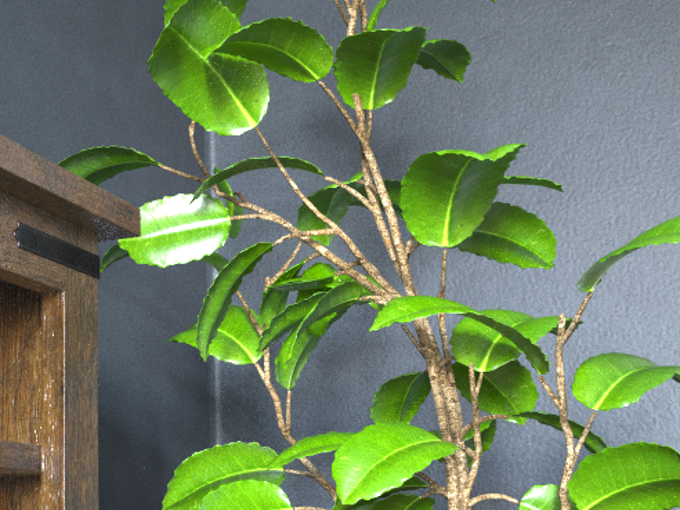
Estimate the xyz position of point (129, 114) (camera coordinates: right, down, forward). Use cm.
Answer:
(-47, -32, 272)

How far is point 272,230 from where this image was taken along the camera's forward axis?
304 centimetres

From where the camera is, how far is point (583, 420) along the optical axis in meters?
2.72

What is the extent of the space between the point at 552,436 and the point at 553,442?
15 millimetres

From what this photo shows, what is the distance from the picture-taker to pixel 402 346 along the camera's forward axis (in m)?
2.88

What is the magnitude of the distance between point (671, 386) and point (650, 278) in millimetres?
238

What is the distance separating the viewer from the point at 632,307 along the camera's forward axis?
9.00 ft

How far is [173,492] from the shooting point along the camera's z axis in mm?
1986

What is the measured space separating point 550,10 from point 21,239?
183 cm

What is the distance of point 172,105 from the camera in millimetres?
2959

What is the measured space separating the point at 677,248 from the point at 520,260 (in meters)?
0.87

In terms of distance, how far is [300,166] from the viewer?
186 cm

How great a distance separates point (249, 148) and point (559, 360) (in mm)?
1624

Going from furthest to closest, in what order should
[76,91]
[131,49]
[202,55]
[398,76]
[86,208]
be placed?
1. [131,49]
2. [76,91]
3. [398,76]
4. [202,55]
5. [86,208]

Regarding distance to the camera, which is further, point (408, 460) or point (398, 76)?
point (398, 76)

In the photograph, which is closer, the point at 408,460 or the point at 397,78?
the point at 408,460

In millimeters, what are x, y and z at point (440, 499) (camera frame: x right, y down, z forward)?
(225, 552, 2779)

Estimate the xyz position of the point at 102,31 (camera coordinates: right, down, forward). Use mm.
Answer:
(-513, -485, 2645)

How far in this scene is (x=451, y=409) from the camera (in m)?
1.76

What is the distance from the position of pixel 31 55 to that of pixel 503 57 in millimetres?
1156

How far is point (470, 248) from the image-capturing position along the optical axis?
199cm

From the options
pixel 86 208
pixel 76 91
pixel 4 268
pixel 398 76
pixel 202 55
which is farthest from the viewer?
pixel 76 91

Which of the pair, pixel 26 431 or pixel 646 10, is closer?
pixel 26 431
